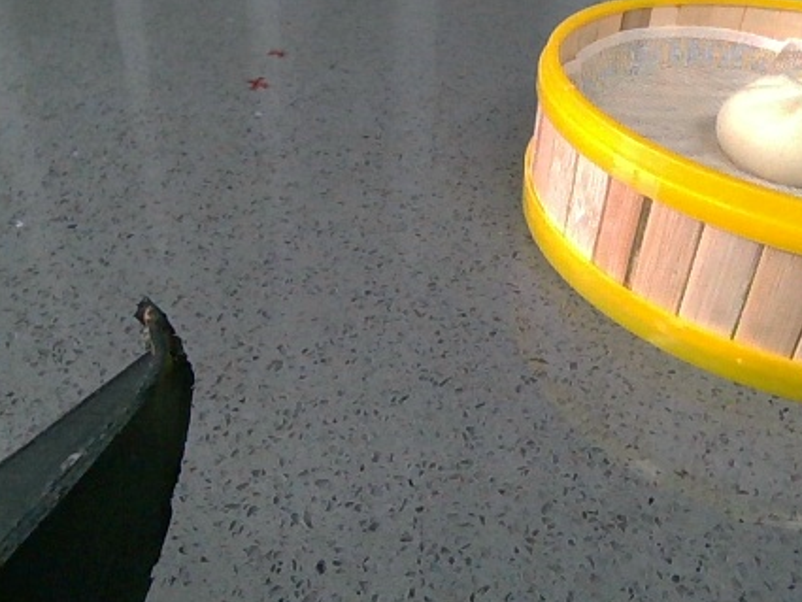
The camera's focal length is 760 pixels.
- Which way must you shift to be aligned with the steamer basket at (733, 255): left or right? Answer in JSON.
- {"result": "right"}
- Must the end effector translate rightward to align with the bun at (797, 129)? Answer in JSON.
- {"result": true}
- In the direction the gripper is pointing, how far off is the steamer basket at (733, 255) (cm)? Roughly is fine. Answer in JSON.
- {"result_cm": 11}
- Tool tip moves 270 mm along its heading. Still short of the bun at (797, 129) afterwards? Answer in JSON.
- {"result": false}
